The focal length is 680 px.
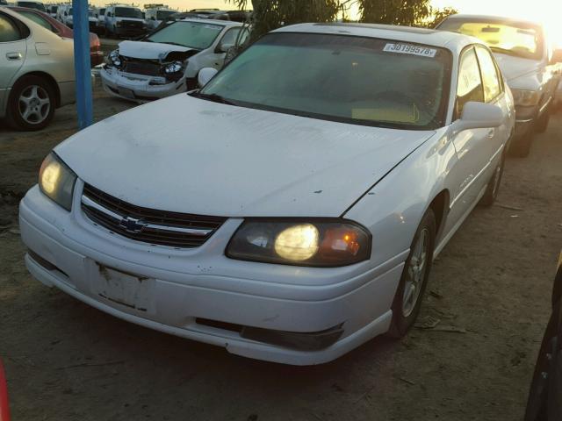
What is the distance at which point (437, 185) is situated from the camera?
3.29m

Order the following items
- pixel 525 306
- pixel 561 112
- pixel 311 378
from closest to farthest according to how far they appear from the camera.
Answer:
1. pixel 311 378
2. pixel 525 306
3. pixel 561 112

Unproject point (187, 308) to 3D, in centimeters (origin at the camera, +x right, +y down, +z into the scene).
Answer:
(-36, 38, 261)

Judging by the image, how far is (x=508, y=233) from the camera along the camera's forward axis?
536 centimetres

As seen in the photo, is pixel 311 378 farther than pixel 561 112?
No

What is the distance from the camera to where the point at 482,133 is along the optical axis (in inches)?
171

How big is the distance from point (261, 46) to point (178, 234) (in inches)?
85.0

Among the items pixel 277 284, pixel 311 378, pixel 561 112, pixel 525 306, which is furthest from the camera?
pixel 561 112

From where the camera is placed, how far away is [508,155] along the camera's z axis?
8422 mm

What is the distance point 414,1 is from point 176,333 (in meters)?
10.8

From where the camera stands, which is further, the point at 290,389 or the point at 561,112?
the point at 561,112

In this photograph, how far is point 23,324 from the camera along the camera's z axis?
333 cm

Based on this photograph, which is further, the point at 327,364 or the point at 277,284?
the point at 327,364

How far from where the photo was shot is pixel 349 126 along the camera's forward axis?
11.6 ft

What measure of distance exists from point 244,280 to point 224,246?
0.54ft

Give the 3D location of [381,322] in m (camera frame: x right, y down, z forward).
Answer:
(0.44, 0.49, 2.94)

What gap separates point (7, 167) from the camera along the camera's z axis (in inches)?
241

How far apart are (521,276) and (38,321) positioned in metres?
2.99

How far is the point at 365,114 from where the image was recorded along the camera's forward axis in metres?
3.68

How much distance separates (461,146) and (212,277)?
1884mm

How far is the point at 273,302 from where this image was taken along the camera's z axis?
2514 mm

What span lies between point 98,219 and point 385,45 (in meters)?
2.14

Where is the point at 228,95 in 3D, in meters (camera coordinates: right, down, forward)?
(-0.32, -0.70, 4.09)
